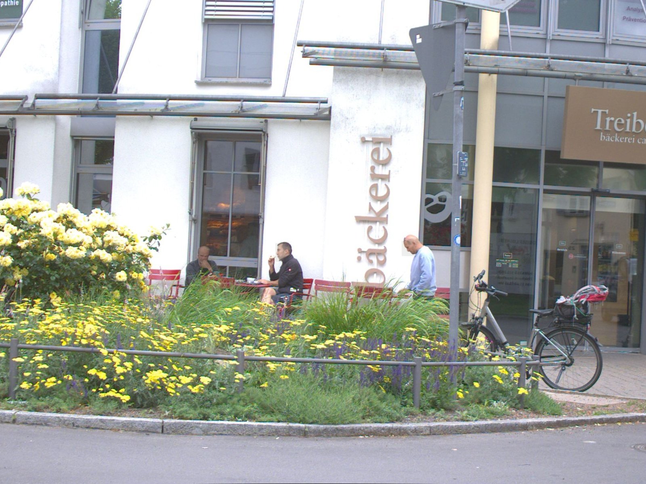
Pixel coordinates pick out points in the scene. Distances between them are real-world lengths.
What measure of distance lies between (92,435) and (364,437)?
1.98 meters

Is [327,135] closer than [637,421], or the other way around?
[637,421]

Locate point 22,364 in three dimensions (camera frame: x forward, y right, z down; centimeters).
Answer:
(995, -217, 88)

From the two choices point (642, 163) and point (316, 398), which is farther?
point (642, 163)

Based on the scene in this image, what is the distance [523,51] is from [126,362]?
9.26m

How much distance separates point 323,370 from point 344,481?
2602 mm

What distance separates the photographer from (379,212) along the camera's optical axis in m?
19.0

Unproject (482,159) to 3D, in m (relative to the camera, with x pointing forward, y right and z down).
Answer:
(19.52, 2.25, -1.15)

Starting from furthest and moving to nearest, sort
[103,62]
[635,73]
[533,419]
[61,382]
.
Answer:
1. [103,62]
2. [635,73]
3. [533,419]
4. [61,382]

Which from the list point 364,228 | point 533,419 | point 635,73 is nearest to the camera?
point 533,419

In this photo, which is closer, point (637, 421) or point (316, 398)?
point (316, 398)

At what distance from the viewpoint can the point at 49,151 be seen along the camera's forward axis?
68.3 ft

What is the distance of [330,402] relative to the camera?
989 cm

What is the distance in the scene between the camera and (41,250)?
12.4m

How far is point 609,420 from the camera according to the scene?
11.4 meters

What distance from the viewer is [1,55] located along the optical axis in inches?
836

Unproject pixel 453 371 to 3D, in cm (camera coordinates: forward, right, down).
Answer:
(1099, 103, 102)

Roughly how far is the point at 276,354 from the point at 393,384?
0.93 m

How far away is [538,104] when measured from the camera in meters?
19.5

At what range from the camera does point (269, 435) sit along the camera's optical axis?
31.5 feet

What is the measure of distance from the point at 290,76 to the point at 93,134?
11.3ft

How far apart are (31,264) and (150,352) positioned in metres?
2.89

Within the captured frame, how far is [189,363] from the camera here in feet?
34.3
